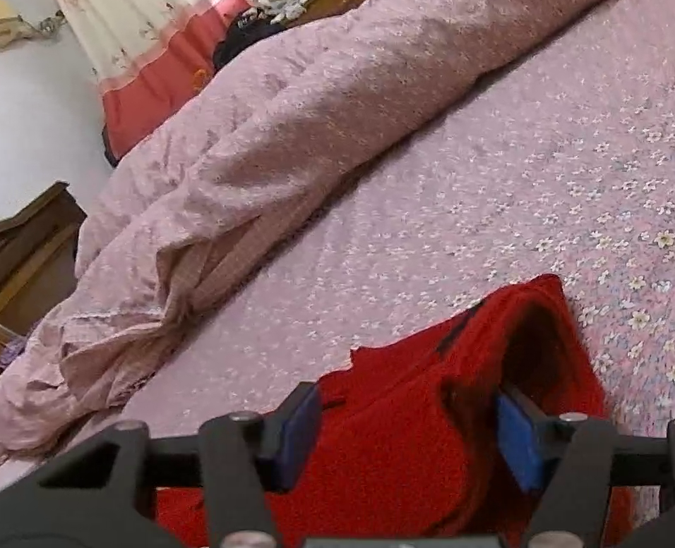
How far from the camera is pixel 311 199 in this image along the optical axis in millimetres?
705

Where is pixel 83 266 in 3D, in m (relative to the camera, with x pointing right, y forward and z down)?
(-0.709, 1.345, -0.020)

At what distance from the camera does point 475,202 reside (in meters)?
0.447

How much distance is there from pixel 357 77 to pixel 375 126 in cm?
6.7

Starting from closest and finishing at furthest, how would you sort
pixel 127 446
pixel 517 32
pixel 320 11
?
pixel 127 446
pixel 517 32
pixel 320 11

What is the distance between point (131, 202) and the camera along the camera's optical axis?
127.1cm

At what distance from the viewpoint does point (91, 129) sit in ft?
8.388

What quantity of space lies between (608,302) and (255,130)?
1.778 feet

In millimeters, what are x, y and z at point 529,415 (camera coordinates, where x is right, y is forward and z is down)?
(40, 102, 30)

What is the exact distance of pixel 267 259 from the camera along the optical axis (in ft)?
2.449

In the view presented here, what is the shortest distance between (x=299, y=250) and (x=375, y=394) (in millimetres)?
382

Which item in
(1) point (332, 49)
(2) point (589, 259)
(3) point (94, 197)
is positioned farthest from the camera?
(3) point (94, 197)

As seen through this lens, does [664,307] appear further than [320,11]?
No

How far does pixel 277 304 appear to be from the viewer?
23.72 inches

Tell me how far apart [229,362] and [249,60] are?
0.843 m

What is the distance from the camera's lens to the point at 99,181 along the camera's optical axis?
96.00 inches

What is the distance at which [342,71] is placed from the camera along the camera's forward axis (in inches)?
25.07

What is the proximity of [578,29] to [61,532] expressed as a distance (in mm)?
678

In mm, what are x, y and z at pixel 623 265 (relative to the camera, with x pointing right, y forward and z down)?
(155, 257, -4)

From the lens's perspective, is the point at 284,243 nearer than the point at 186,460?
No

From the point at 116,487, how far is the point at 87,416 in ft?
3.286

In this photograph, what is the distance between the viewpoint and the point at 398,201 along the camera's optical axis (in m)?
0.564

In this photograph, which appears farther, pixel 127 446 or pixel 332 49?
pixel 332 49
